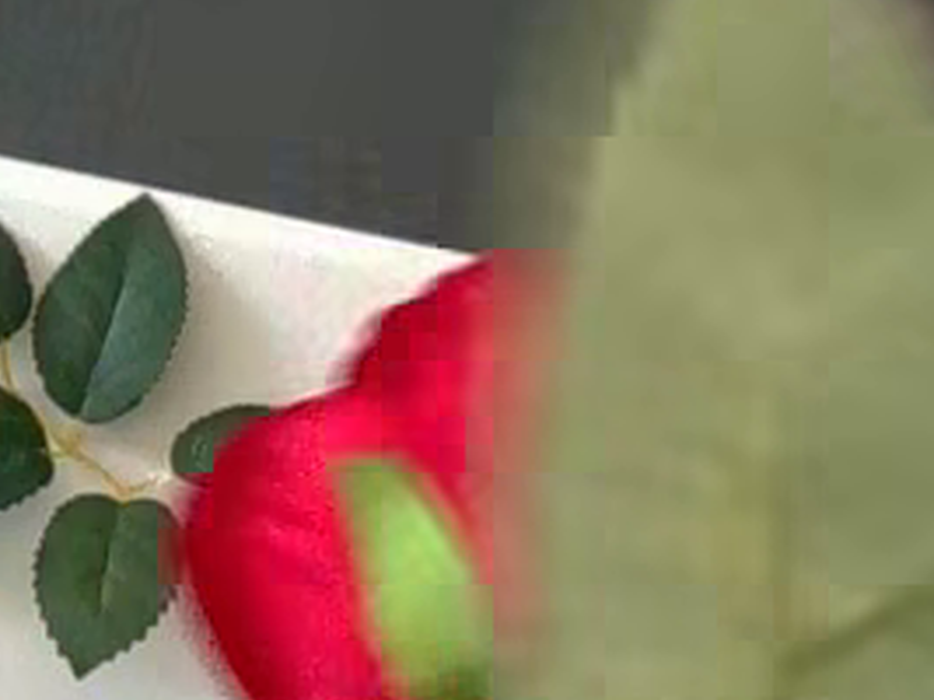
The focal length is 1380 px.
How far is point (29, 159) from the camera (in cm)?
111.3
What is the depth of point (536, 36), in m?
1.363
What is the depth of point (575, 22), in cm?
138.9
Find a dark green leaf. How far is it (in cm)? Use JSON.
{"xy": [120, 309], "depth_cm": 31.3}
